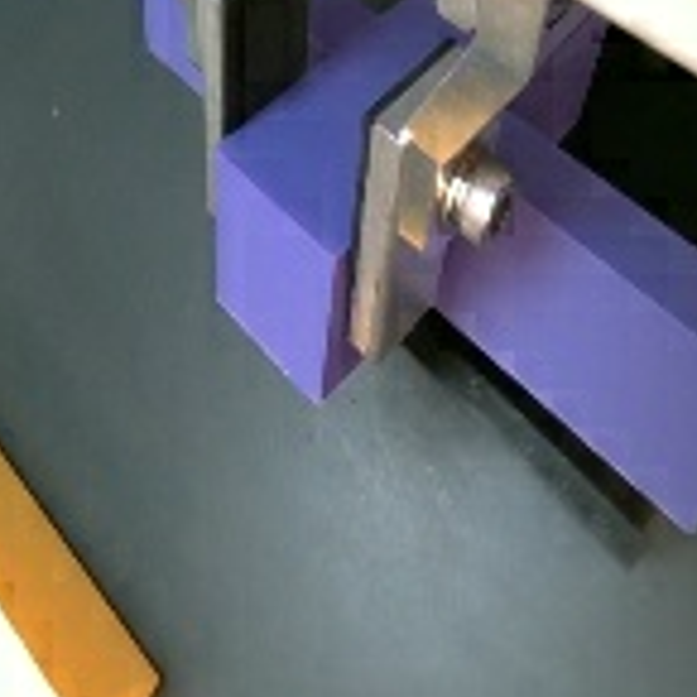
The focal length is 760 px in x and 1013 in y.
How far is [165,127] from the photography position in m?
0.28

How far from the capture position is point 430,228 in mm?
126

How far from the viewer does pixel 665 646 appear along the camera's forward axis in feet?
0.70

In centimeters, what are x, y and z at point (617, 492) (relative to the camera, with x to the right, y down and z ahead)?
(7.3, 3.0, 21.2)

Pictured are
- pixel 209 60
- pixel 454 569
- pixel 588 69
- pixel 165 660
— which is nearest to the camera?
pixel 209 60

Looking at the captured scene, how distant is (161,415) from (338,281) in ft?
0.47

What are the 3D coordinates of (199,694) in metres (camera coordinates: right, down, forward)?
(-0.051, 0.090, 0.252)

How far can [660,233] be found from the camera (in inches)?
6.05

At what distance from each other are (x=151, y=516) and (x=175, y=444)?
22mm

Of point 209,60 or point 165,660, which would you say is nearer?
point 209,60

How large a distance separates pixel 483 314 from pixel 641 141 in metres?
0.08

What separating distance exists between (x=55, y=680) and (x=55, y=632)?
0.061 ft

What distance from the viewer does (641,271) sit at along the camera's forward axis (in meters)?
0.15

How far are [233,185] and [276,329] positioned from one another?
24mm

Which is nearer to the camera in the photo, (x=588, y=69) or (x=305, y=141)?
(x=305, y=141)

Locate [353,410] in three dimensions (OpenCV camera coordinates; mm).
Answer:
(1, 15, 246)

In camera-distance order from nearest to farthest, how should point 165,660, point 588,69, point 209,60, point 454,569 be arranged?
point 209,60 → point 588,69 → point 454,569 → point 165,660

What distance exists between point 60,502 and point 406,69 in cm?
18.7

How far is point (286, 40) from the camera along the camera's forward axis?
0.15 meters

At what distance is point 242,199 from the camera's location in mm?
150

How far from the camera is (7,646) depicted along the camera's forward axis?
215mm

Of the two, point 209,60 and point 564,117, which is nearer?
point 209,60

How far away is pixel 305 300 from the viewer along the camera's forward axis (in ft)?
0.49
